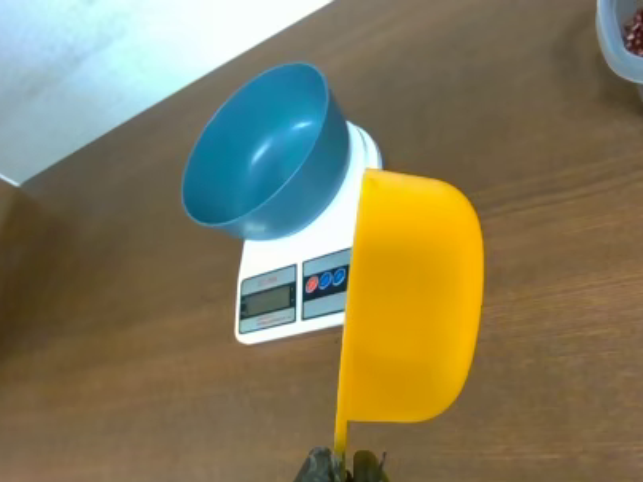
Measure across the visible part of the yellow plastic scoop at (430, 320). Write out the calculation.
Physical size ≈ 2.6 cm
Endpoints: (345, 312), (478, 326)
Size in the image = √((478 - 345)² + (326 - 312)²) = 134 px
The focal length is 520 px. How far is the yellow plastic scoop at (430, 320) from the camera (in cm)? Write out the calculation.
Distance from the camera = focal length × physical size / size in the image = 520 × 2.6 / 134 = 10.1 cm
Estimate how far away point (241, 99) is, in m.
0.500
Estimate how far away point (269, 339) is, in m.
0.479
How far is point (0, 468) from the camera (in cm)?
64.3
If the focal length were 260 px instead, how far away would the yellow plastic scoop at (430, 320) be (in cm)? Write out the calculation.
Distance from the camera = focal length × physical size / size in the image = 260 × 2.6 / 134 = 5.0 cm
